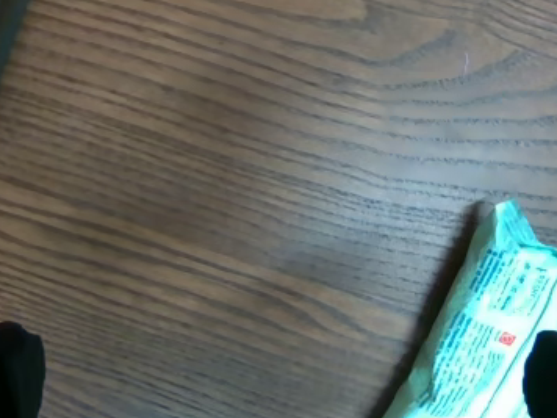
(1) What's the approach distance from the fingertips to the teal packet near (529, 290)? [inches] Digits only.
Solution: 3.0
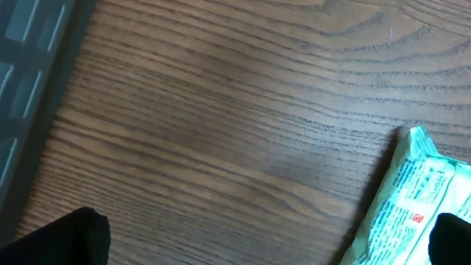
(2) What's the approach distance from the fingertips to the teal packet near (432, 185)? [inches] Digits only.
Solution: 3.0
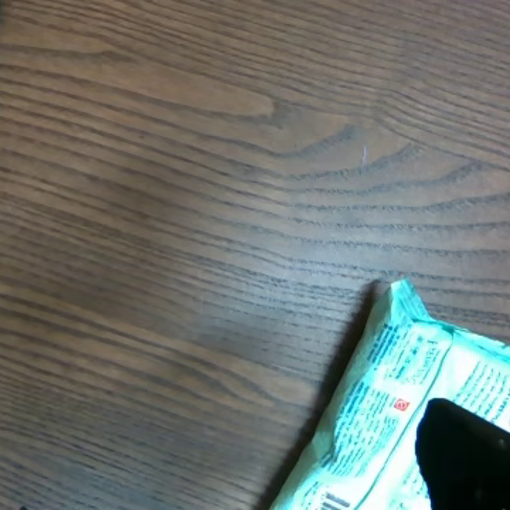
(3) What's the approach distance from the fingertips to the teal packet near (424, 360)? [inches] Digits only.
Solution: 3.0
